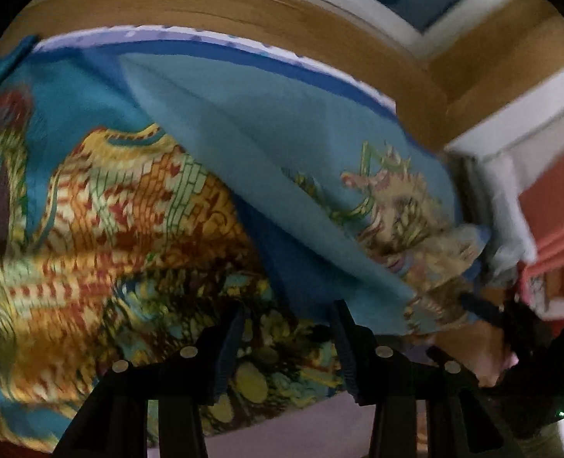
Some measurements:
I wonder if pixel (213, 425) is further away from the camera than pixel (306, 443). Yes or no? no
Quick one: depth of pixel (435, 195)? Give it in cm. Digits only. 29.4
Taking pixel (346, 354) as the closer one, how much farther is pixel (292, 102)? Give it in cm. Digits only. 11.6
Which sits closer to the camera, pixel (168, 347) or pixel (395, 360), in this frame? pixel (395, 360)
